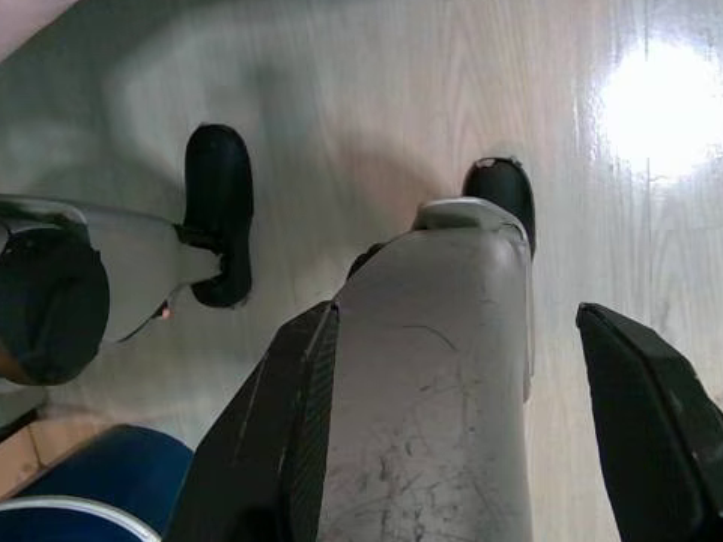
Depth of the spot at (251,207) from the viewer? Approx. 64.2 cm.
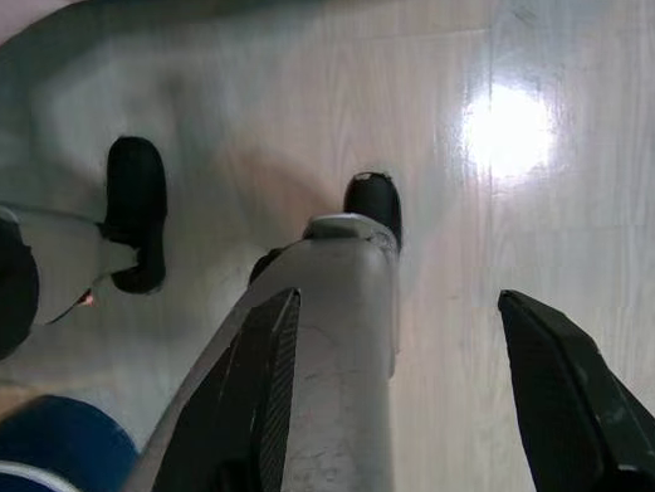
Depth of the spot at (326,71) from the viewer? Approx. 57.9 cm.
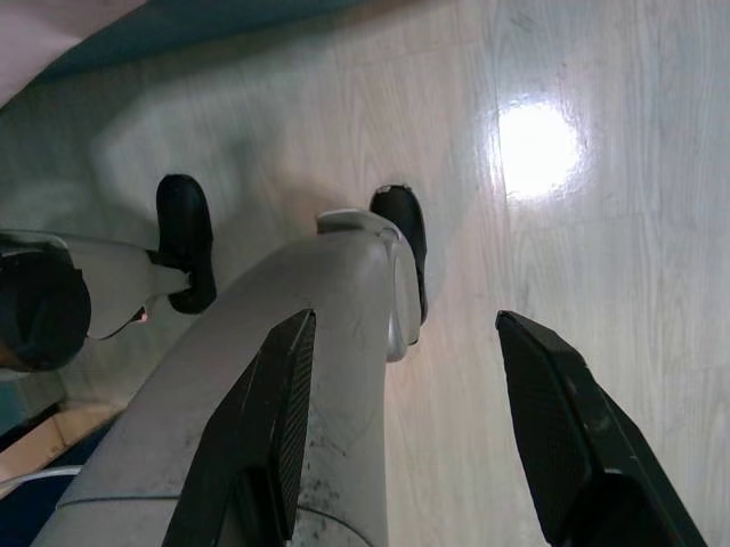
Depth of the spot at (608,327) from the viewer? Approx. 61.4 cm.
